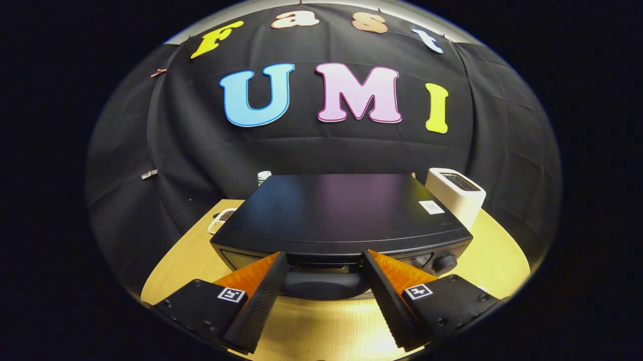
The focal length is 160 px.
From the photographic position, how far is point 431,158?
69.6cm

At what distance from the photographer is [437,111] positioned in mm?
589

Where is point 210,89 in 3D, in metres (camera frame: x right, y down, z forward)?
(-0.519, -0.504, 0.469)

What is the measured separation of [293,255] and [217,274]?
0.997 ft

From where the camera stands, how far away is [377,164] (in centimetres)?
69.6

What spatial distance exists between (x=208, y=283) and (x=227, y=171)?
714mm

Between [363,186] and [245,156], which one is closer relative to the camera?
[363,186]

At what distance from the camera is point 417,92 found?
54.8 cm

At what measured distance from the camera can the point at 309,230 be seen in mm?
179

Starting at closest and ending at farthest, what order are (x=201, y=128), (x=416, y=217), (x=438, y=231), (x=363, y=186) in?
1. (x=438, y=231)
2. (x=416, y=217)
3. (x=363, y=186)
4. (x=201, y=128)

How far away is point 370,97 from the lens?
56.6 cm

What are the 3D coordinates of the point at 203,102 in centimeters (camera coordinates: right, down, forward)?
(-55.6, -44.6, 48.9)

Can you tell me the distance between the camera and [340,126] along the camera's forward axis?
621 millimetres

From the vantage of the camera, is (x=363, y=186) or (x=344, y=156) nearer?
(x=363, y=186)

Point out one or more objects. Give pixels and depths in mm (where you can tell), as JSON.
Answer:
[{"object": "black toaster oven", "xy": [341, 210], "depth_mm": 215}, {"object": "white pop-up toaster", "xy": [456, 193], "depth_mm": 329}, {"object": "knob", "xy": [444, 261]}, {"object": "green lid", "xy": [263, 176]}, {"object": "round wooden table", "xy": [492, 250]}]

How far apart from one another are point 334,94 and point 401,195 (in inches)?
21.53

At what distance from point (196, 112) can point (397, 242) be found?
2.873 ft

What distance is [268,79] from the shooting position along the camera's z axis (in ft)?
1.644
